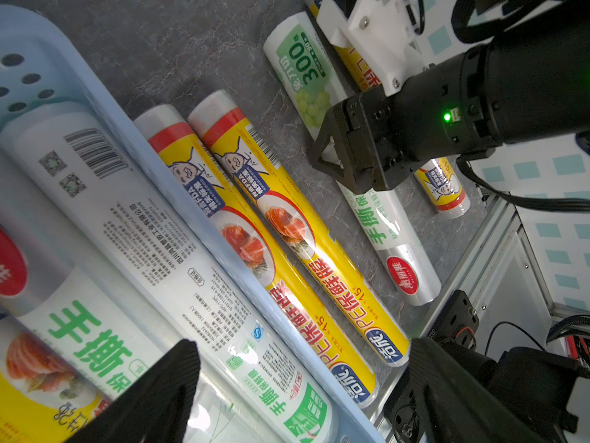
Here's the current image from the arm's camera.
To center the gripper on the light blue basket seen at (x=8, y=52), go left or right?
Left.
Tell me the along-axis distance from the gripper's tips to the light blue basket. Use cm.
Roughly 6.2 centimetres.
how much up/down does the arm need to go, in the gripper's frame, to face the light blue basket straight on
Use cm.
Up by 9.8 centimetres.
